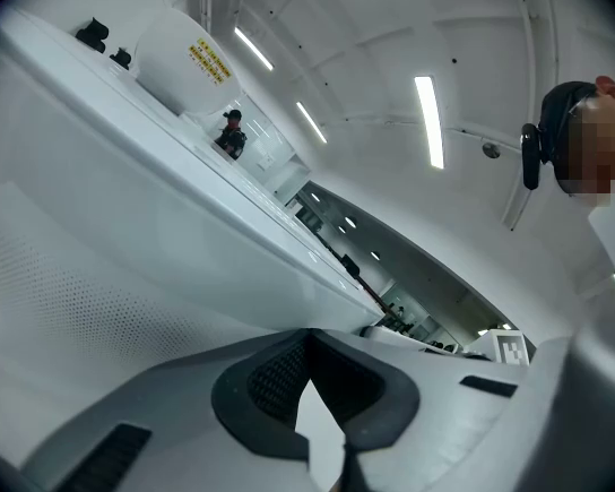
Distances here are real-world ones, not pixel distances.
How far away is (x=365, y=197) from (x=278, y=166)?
2.836m

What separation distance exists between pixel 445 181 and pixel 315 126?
126.21 inches

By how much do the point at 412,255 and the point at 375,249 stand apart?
1018 millimetres

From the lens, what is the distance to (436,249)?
2520mm

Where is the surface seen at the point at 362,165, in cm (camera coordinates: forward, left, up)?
(423.4, -147.7, 217.4)

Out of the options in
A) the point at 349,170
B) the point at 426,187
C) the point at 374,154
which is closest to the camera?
the point at 426,187

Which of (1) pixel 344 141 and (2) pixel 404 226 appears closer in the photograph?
(2) pixel 404 226

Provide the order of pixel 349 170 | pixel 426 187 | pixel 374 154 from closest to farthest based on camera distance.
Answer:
1. pixel 426 187
2. pixel 374 154
3. pixel 349 170

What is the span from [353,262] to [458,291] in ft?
12.753

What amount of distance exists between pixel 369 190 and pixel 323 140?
186.0cm

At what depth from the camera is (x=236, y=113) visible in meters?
2.092

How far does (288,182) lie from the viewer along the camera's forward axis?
5360mm

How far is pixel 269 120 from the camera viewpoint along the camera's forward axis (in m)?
4.064

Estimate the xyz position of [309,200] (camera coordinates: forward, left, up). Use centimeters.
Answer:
(522.9, -5.2, 142.1)

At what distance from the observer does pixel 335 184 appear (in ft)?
14.978

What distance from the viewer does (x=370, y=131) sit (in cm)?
338.6

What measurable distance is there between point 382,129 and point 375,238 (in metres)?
2.868

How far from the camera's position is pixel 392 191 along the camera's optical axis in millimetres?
3431

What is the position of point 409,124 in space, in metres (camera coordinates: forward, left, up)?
(2.399, -1.828, 2.175)

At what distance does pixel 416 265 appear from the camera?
410.8 cm

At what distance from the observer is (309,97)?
3799 mm

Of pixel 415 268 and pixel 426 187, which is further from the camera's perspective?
pixel 415 268

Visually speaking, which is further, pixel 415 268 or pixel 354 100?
pixel 415 268
